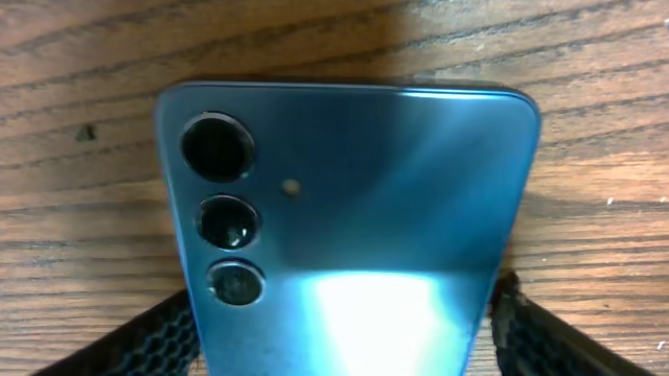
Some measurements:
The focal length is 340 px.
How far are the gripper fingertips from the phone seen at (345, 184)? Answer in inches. My estimate: 1.7 inches.
